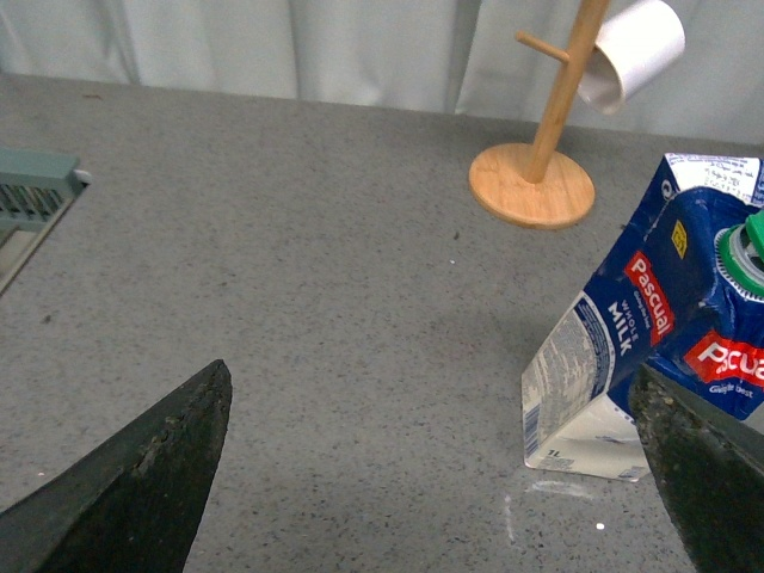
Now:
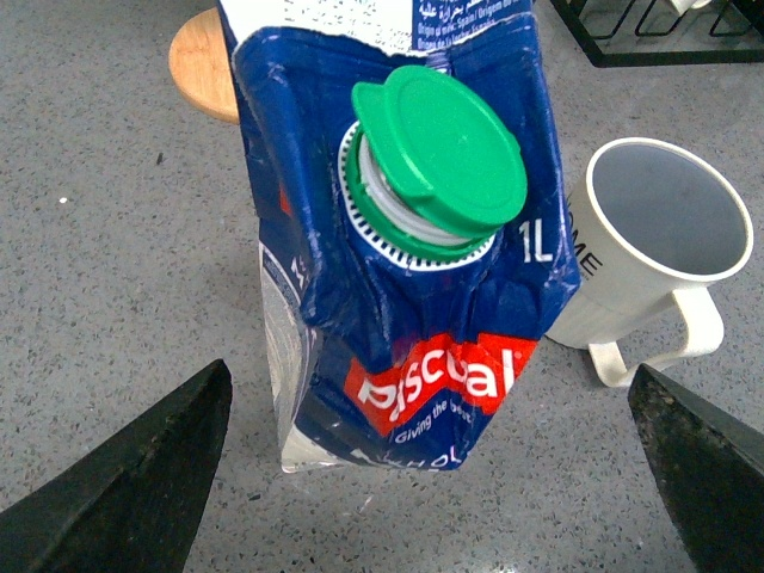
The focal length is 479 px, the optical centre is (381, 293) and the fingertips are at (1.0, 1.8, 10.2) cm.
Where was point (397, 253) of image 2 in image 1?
[741, 289]
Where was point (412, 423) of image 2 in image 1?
[721, 383]
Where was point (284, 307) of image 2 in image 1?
[581, 337]
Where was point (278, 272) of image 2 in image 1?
[590, 312]
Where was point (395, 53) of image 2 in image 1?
[748, 204]
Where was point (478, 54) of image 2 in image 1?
out of view
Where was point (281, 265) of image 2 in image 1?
[596, 307]
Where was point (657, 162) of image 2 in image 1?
out of view
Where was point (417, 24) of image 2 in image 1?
[755, 192]
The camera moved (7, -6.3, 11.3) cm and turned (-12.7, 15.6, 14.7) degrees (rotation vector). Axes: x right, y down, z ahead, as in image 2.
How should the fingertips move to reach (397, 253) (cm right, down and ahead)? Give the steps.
Match in image 1: (741, 289)
Lens distortion: small
Without the rotation = (741, 289) rotated by (12.7, -15.6, -14.7) degrees = (556, 122)
Parallax in x = 556 - 397 = 159 px
Pixels from centre = 556 - 381 = 175 px
Depth = (focal length * move right - pixels from centre * move ahead) / parallax = (479 * 7 - 175 * 11.3) / 159 = (3353 - 1977.5) / 159 = 1375.5 / 159 = 8.7 cm
Right of the camera = (x - centre x) * depth / focal length = (397 - 381) * 8.7 / 479 = 0.3 cm
Down from the camera = (y - centre y) * depth / focal length = (253 - 293) * 8.7 / 479 = -0.7 cm
From the fingertips = (right, down, depth) - fingertips = (0.3, -0.7, 8.7) - (1.0, 1.8, 10.2) = (-0.7, -2.5, -1.5) cm
Between the fingers? no
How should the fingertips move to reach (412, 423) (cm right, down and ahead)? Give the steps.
Match in image 1: (721, 383)
Lens distortion: small
Without the rotation = (721, 383) rotated by (12.7, -15.6, -14.7) degrees = (551, 210)
Parallax in y = 210 - 423 = -213 px
Pixels from centre = 210 - 293 = -83 px
Depth = (focal length * move down - pixels from centre * move ahead) / parallax = (479 * (-6.3) - (-83) * 11.3) / (-213) = (-3017.7 - (-937.9)) / (-213) = -2079.8 / (-213) = 9.8 cm
Right of the camera = (x - centre x) * depth / focal length = (412 - 381) * 9.8 / 479 = 0.6 cm
Down from the camera = (y - centre y) * depth / focal length = (423 - 293) * 9.8 / 479 = 2.7 cm
From the fingertips = (right, down, depth) - fingertips = (0.6, 2.7, 9.8) - (1.0, 1.8, 10.2) = (-0.4, 0.9, -0.4) cm
Between the fingers? yes
